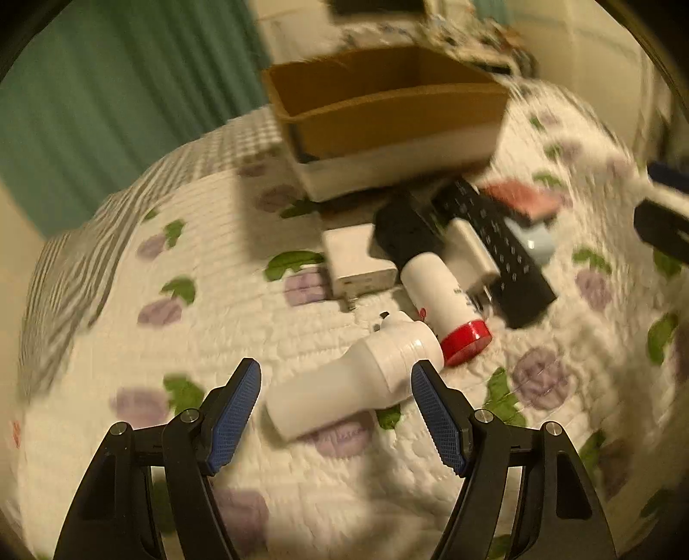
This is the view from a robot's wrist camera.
(1) what's the gap in depth from the red-capped tube near x=444, y=297 to the quilt near x=259, y=310
Report lengths in m. Digits only.
Solution: 0.060
(2) what's the gap in depth from the surface at x=276, y=353 to the surface at x=306, y=234
Report lengths in m. Digits only.
Solution: 0.054
(3) what's the gap in depth from the surface at x=315, y=401 to the surface at x=121, y=301
Report lengths in m. Digits only.
Solution: 0.092
(4) what's the gap in depth from the surface at x=221, y=406 to the surface at x=535, y=425
Report lengths in m. Digits only.
Solution: 0.034
(5) Say the depth of the bottle near x=358, y=379. Report lengths in m. Digits only.
Solution: 0.123
(6) Estimate the distance between the camera and the surface at x=462, y=302. Report lengths in m. Digits only.
Solution: 0.142
(7) How far is the red-capped tube near x=444, y=297 from the bottle near x=358, y=379 (m)? Digits only.
Solution: 0.070
